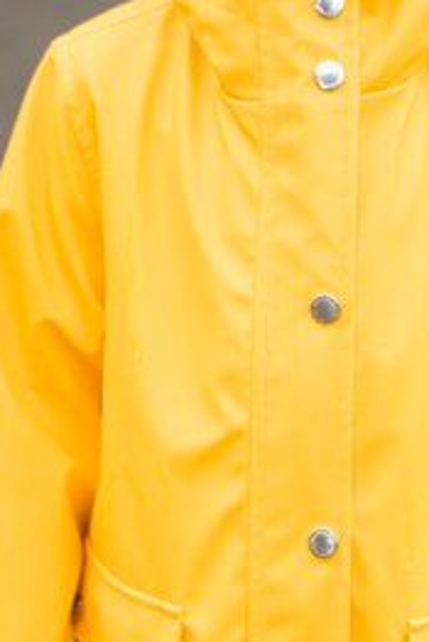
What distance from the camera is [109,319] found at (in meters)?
2.50

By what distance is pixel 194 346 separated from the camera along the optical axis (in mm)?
2451

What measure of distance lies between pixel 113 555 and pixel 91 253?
0.83 feet

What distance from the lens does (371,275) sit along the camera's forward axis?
2416 millimetres

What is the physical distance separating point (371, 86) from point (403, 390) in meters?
0.25

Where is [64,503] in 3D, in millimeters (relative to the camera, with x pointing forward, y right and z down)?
(2540, -125, 153)

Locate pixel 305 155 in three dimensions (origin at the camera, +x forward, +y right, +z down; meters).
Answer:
(2.41, 0.07, -0.13)

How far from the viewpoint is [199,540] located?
2.43 metres

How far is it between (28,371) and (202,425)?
18 cm

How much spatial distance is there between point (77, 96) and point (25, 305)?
18 centimetres

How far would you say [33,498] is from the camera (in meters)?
2.53

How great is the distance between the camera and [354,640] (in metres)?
2.44

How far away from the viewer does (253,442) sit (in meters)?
2.41

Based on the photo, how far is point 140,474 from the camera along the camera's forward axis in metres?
2.48

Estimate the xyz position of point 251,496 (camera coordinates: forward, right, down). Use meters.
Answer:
(2.41, 0.03, 0.14)

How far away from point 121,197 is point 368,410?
269 millimetres

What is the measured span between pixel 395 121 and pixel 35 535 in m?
0.46

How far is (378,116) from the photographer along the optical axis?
7.98ft
